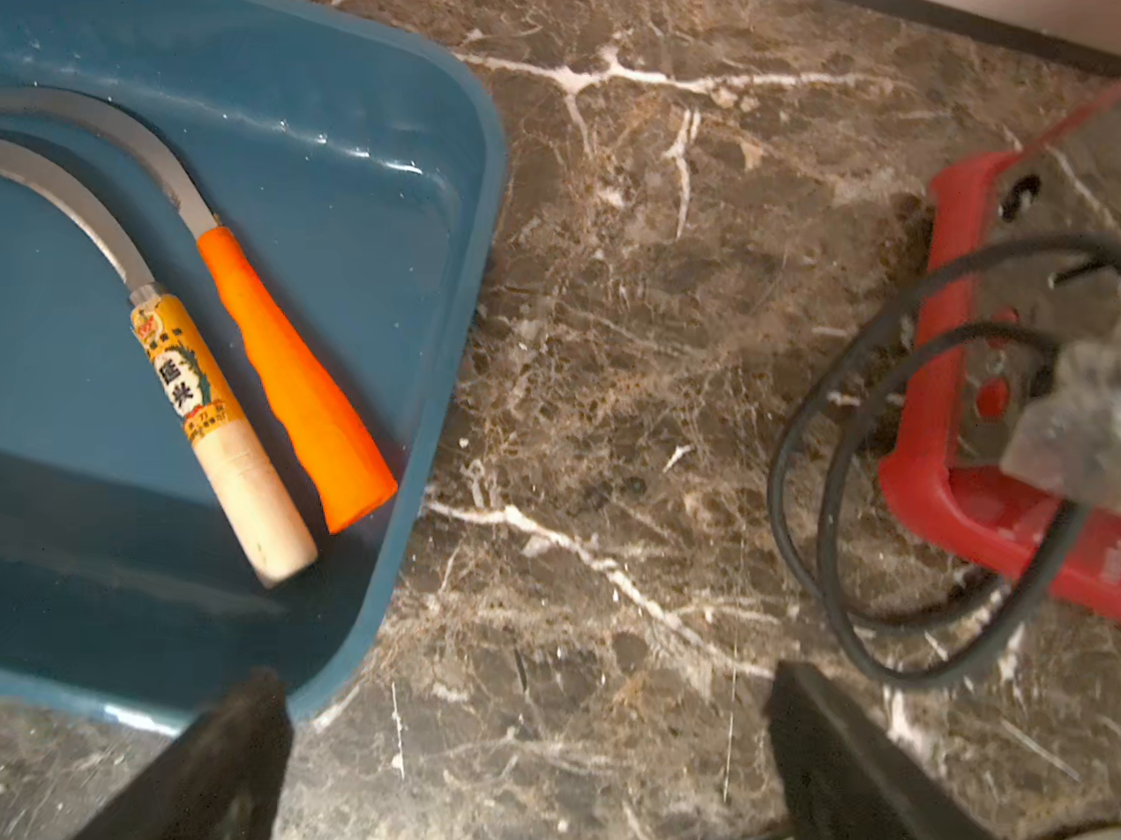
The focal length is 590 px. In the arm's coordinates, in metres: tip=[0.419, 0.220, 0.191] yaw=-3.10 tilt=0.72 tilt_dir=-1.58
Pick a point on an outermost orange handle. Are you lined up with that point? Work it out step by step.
Outermost orange handle: at (334, 446)
Going straight down, the gripper lands at: (514, 589)
Gap right in the image ≈ -0.077 m
Gap up in the image ≈ 0.055 m
Image right, in the arm's axes = (cos(yaw), sin(yaw)) = (cos(-3.10), sin(-3.10)) = (-0.999, -0.042)
Image up, in the arm's axes = (-sin(yaw), cos(yaw)) = (0.042, -0.999)
Move = gap right · image right + gap up · image up = -0.077 · (-0.999, -0.042) + 0.055 · (0.042, -0.999) = (0.079, -0.052) m
Goal = tip + move = (0.419, 0.220) + (0.079, -0.052) = (0.498, 0.168) m
Distance to move = √(0.079² + (-0.052)²) = 0.095 m
Lined up (within 0.02 m)? 0.095 ≥ 0.02, so no
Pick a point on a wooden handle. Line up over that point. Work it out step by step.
Wooden handle: at (246, 483)
Going straight down, the gripper lands at: (514, 589)
Gap right in the image ≈ -0.110 m
Gap up in the image ≈ 0.041 m
Image right, in the arm's axes = (cos(yaw), sin(yaw)) = (cos(-3.10), sin(-3.10)) = (-0.999, -0.042)
Image up, in the arm's axes = (-sin(yaw), cos(yaw)) = (0.042, -0.999)
Move = gap right · image right + gap up · image up = -0.110 · (-0.999, -0.042) + 0.041 · (0.042, -0.999) = (0.112, -0.036) m
Goal = tip + move = (0.419, 0.220) + (0.112, -0.036) = (0.531, 0.184) m
Distance to move = √(0.112² + (-0.036)²) = 0.118 m
Lined up already (within 0.02 m)? 0.118 ≥ 0.02, so no
